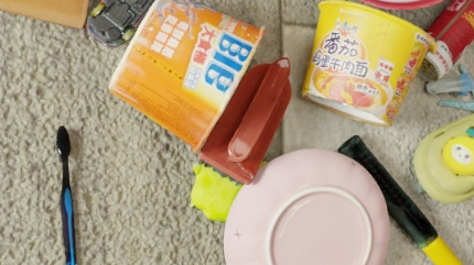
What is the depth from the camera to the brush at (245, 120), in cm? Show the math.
Opposite edges: (288, 58), (222, 172)
Real size across the view ≈ 14.1 cm
Apparent size = sqrt((288 - 222)^2 + (172 - 58)^2) = 132 px
Focal length ≈ 1010 px
Depth = focal length * real size / apparent size = 1010 * 14.1 / 132 = 107.9 cm
